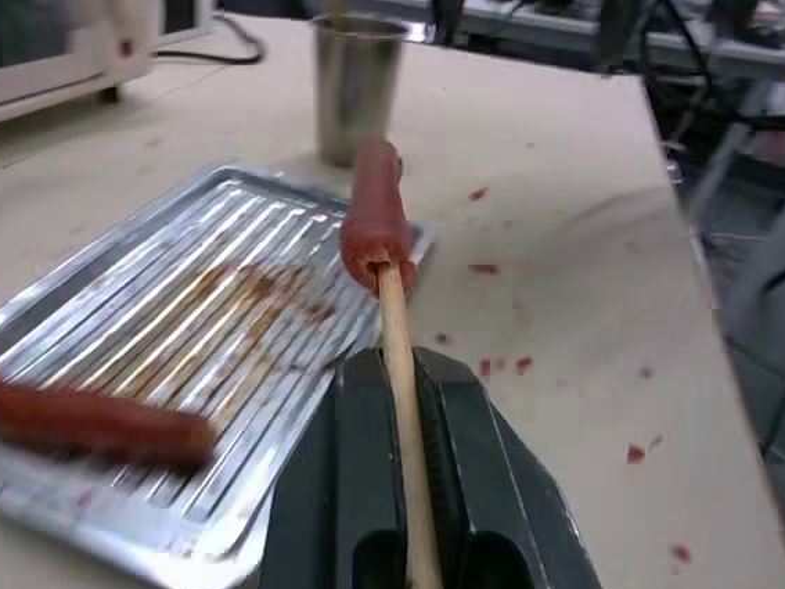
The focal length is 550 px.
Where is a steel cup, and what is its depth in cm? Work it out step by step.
Location: (357, 82)
Edge pixels: (316, 89), (393, 89)
Apparent size = 393 - 316 = 77 px
Physical size: about 5.1 cm
Distance = focal length * physical size / apparent size = 550 * 5.1 / 77 = 36.4 cm
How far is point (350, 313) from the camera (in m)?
0.243
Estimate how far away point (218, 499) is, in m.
0.168
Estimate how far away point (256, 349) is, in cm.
22.0
